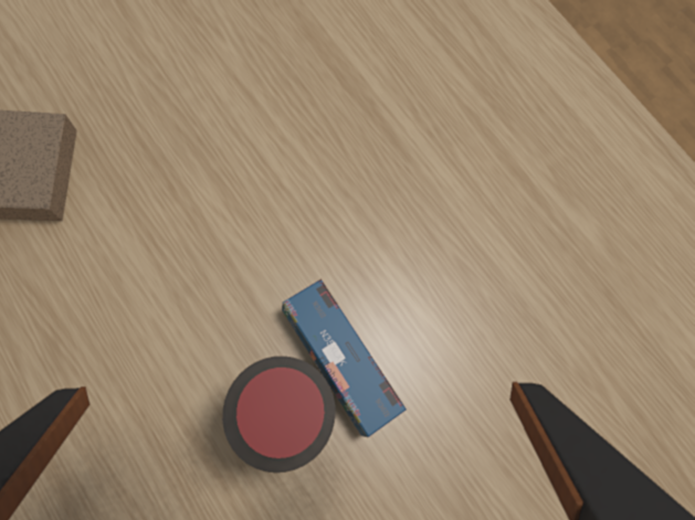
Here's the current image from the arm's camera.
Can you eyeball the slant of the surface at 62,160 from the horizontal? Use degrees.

88

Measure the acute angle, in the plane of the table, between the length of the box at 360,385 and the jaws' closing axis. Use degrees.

57

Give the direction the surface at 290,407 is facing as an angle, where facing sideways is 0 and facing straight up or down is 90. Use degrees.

90

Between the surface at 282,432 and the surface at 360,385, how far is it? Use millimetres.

95

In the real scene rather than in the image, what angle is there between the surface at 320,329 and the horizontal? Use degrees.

0

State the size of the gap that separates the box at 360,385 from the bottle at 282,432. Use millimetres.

9

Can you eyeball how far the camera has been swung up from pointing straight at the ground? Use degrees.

19

